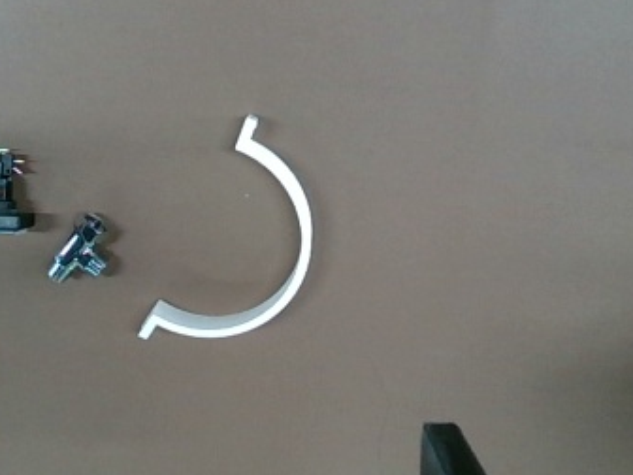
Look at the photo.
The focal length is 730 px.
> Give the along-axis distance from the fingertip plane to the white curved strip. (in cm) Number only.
40.4
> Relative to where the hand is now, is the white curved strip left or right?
left
